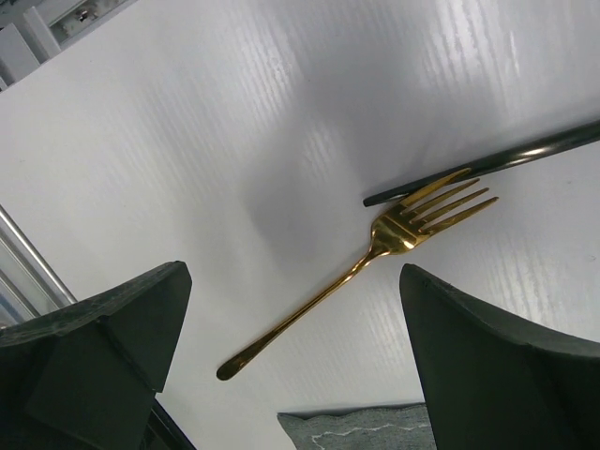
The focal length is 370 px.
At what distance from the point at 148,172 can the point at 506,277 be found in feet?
0.625

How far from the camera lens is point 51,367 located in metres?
0.071

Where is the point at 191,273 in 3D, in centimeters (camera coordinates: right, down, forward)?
(-6.8, 2.7, 22.2)

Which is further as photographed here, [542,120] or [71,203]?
[71,203]

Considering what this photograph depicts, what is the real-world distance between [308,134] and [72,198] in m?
0.150

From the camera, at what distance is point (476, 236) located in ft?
0.562

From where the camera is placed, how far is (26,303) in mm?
272

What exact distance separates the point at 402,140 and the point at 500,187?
47 millimetres

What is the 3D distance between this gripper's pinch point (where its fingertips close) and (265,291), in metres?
0.071

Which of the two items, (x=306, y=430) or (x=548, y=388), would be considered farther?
(x=306, y=430)

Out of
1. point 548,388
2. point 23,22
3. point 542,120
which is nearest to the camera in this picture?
point 548,388

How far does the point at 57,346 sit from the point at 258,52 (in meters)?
0.132

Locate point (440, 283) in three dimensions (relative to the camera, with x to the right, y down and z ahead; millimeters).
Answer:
(43, 17, 115)

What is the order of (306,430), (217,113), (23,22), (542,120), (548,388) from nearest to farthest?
1. (548,388)
2. (542,120)
3. (217,113)
4. (23,22)
5. (306,430)

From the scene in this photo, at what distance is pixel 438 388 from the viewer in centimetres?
10.6

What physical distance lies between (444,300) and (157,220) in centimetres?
16.5

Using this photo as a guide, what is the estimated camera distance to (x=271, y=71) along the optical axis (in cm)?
15.8

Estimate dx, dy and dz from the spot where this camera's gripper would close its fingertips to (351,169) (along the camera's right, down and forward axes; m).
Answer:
(0.026, -0.044, 0.020)

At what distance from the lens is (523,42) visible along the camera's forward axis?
13.3 cm

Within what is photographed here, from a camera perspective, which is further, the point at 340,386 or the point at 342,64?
the point at 340,386

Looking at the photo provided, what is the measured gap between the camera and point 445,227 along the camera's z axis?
17.0 cm

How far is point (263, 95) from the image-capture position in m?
0.163

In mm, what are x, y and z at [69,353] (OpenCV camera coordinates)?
(-50, 27, 77)

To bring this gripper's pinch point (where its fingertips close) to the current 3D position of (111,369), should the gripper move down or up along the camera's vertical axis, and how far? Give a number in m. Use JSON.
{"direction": "down", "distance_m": 0.020}

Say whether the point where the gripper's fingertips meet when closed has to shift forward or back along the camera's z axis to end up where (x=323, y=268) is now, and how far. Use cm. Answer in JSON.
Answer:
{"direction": "forward", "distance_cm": 4.9}

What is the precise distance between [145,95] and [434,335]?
164 mm

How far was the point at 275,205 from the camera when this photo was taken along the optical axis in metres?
0.188
